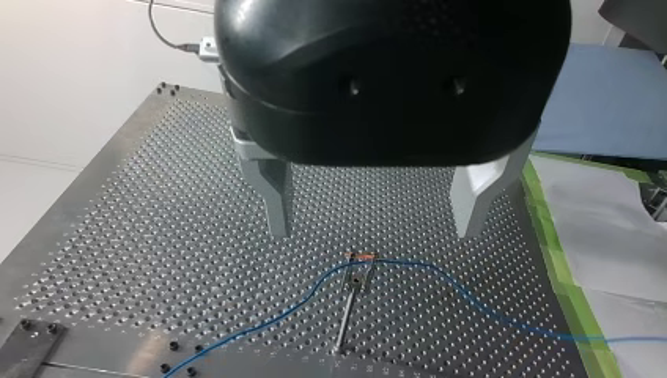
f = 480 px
How much distance separates the camera from the surface at (154, 353) (centimeters)? Roughly is fine.
56 cm.
How much distance separates the camera from the surface at (508, 259) (centimeters)? Roughly is fine.
80 cm.
How much distance separates the camera from the surface at (87, 282) (centimeters)? Roughly is fine.
62 cm.
How much distance separates the camera from the surface at (343, 331) (centimeters)? Roughly is fine.
59 cm.
How much distance separates the camera from the surface at (390, 174) (centimeters)? Roughly is fine.
95 cm.
How much distance separates the camera from the surface at (137, 87) (centimeters)? Roughly is fine.
159 cm.
